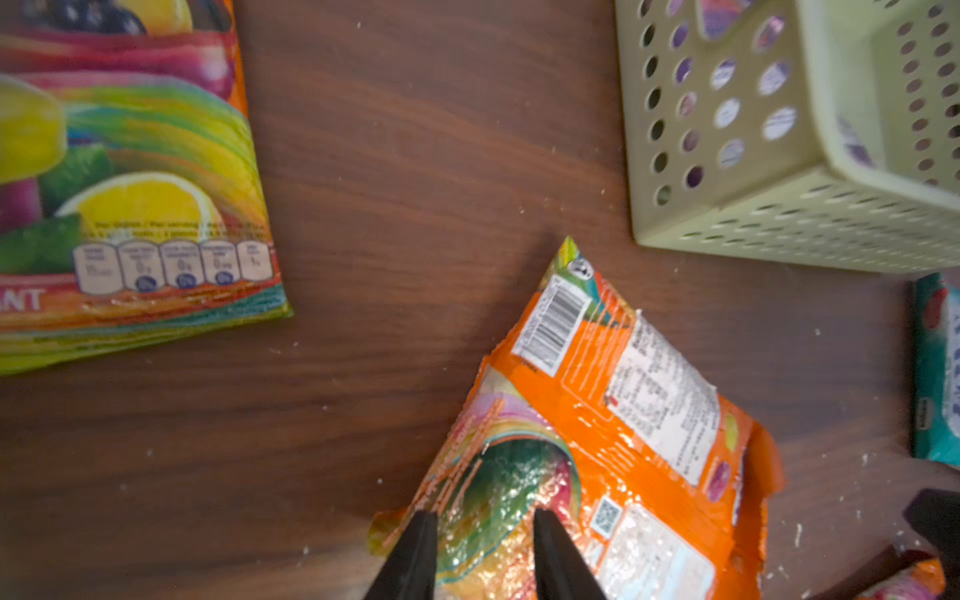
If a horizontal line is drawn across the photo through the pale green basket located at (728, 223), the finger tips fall below it.
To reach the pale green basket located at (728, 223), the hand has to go right.
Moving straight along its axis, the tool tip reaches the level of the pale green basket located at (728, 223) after 8.4 centimeters.
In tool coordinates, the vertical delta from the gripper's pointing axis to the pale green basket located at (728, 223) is 5.7 centimeters up.
